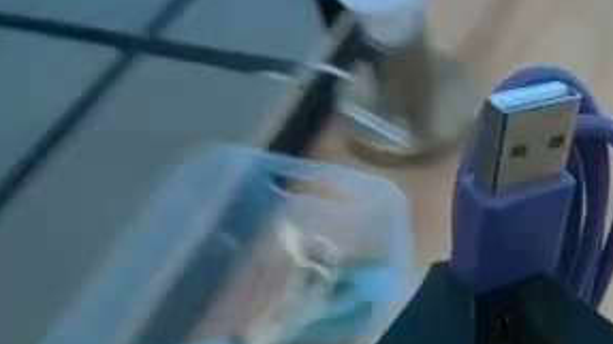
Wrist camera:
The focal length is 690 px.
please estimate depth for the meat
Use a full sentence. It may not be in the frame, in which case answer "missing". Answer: missing
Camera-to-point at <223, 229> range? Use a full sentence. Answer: The z-distance from the camera to the point at <223, 229> is 426 millimetres.
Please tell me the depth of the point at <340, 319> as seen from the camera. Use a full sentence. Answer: The camera is separated from the point at <340, 319> by 366 millimetres.
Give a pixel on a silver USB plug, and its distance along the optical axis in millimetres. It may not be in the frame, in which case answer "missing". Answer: <528, 133>, 85 millimetres
